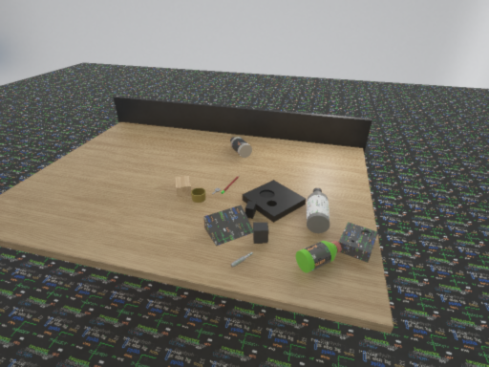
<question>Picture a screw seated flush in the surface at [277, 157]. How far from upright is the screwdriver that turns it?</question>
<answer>around 0 degrees</answer>
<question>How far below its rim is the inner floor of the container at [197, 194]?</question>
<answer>around 1.0 inches</answer>
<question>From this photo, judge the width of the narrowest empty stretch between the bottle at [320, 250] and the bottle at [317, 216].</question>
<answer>around 2.5 inches</answer>
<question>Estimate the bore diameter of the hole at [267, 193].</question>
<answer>around 2.0 inches</answer>
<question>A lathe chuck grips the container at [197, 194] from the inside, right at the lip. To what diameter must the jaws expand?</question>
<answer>around 1.7 inches</answer>
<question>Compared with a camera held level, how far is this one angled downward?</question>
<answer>around 32 degrees</answer>
